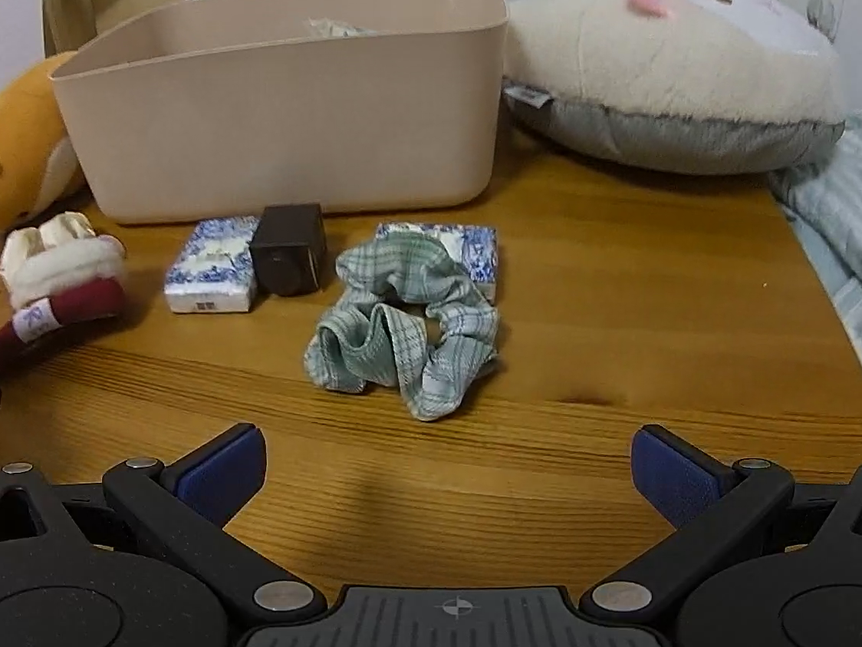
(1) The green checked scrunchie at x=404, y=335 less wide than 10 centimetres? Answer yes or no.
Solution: Yes.
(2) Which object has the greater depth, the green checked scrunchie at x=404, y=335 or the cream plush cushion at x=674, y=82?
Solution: The cream plush cushion.
